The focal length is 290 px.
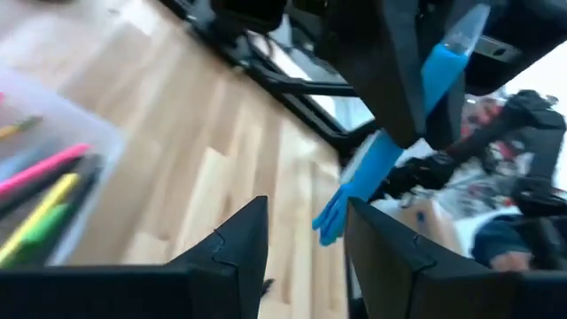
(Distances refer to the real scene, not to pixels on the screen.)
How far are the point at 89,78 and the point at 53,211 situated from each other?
16.2cm

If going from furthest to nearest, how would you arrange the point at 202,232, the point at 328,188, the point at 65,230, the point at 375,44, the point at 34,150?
1. the point at 328,188
2. the point at 202,232
3. the point at 34,150
4. the point at 65,230
5. the point at 375,44

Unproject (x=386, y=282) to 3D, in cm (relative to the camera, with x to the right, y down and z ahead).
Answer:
(2.6, 3.1, 7.3)

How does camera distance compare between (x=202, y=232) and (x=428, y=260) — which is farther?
(x=202, y=232)

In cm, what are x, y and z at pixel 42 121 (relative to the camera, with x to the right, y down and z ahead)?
(-21.5, -3.6, 25.1)

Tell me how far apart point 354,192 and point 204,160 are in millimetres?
279

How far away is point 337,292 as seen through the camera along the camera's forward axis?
0.474 m

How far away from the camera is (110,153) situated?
26.8 cm

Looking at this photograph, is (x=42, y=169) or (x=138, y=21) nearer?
(x=42, y=169)

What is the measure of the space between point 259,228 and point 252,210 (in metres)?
0.012

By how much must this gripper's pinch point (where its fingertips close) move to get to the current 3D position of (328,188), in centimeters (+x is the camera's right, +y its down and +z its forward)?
(7.8, 3.5, 48.3)

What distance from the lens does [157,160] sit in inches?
13.09

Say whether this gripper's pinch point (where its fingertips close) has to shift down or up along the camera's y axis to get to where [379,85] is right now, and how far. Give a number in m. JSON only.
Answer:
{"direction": "up", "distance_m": 0.052}

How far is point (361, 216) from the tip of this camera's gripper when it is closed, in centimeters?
2.6

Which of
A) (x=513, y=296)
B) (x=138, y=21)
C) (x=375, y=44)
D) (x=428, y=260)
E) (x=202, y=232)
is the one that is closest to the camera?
(x=513, y=296)

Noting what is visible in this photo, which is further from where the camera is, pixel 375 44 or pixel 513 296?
pixel 375 44

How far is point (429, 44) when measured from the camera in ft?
0.414

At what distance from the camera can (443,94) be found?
11.4 centimetres

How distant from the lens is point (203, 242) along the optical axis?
0.226 feet

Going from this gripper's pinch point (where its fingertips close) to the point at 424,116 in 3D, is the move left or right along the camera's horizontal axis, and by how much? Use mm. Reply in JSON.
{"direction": "right", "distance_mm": 44}

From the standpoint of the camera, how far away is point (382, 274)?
7.5 cm

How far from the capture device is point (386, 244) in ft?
0.234

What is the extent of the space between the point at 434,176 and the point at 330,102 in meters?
0.341

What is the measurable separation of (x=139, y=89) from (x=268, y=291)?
0.994ft

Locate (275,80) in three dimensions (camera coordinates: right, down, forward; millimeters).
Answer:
(-19, -160, 562)

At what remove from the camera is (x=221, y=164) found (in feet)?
1.326

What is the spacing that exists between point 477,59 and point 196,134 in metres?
0.324
